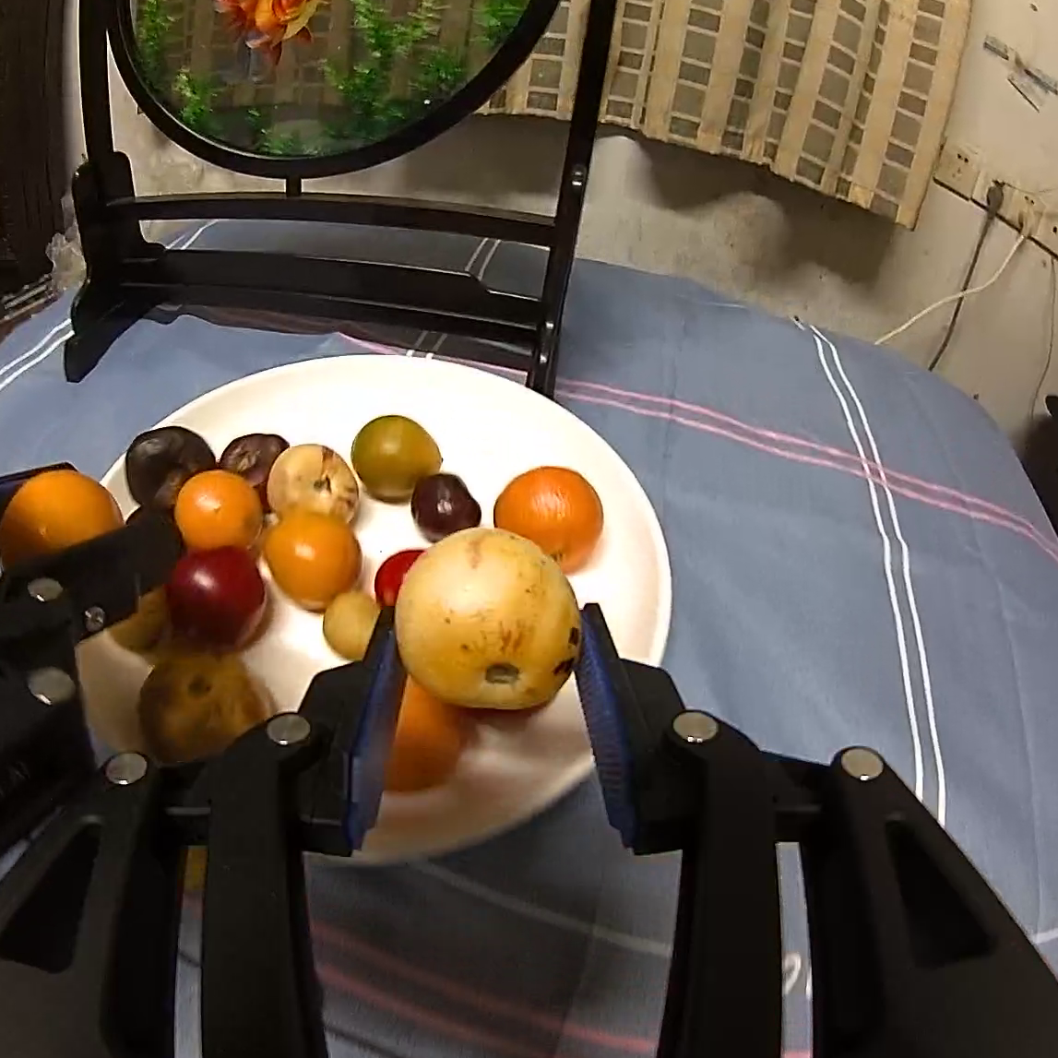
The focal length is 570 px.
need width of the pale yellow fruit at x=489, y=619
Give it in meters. approximately 0.035 meters
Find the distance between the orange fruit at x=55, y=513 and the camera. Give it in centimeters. approximately 9.9 centimeters
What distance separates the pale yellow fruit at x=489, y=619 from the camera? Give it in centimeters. approximately 9.6 centimeters
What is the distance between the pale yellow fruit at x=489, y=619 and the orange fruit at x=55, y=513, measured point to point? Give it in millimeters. approximately 99 millimeters
